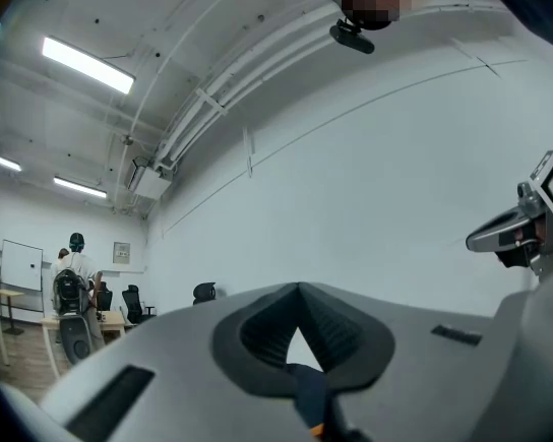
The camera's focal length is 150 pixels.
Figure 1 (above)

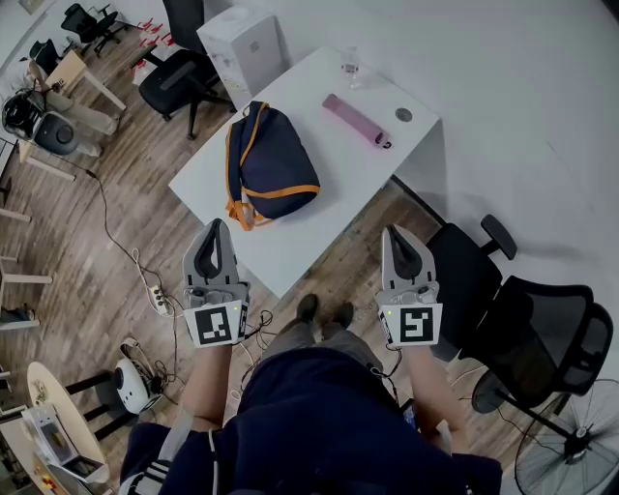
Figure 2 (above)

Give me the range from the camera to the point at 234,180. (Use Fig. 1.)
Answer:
Maybe 5.0 feet.
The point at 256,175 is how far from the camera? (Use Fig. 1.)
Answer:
I'd say 4.4 feet.
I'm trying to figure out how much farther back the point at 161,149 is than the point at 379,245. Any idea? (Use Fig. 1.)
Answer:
3.5 feet more distance.
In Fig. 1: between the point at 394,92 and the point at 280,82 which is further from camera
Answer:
The point at 280,82, I'd say.
